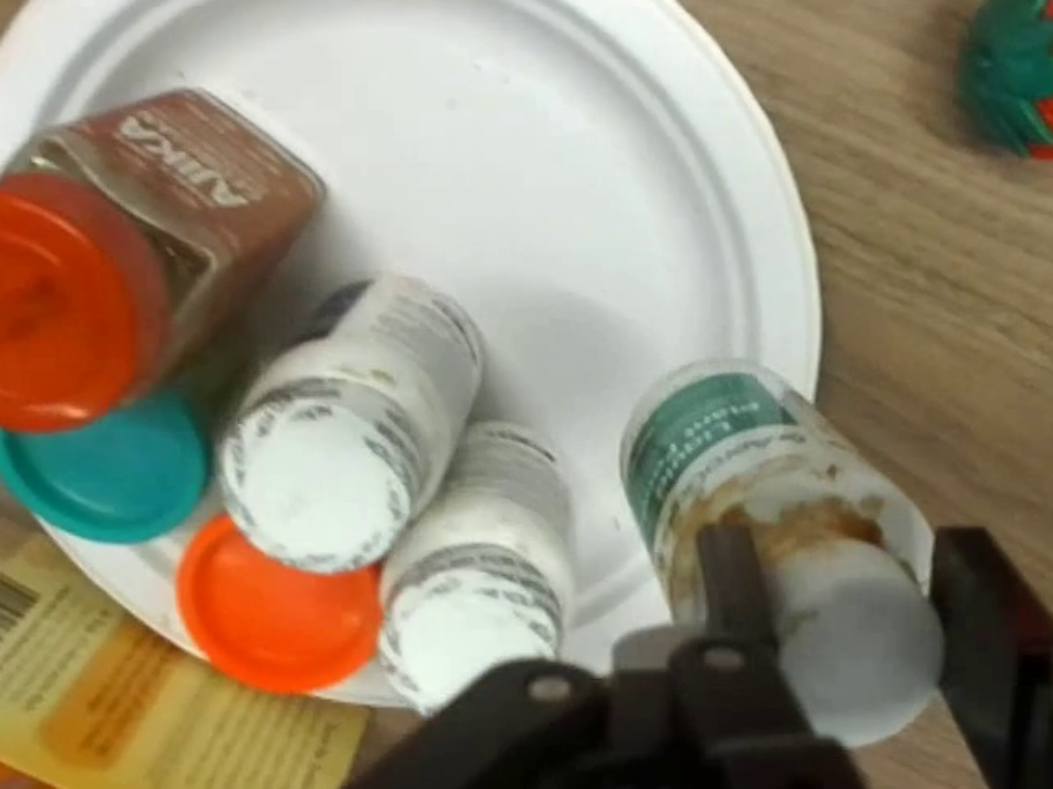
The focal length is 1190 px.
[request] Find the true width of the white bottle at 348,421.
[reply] Probably around 43 millimetres.
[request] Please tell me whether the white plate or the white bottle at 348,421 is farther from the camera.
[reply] The white plate is further away.
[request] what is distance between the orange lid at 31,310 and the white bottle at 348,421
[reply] Looks like 61 millimetres.
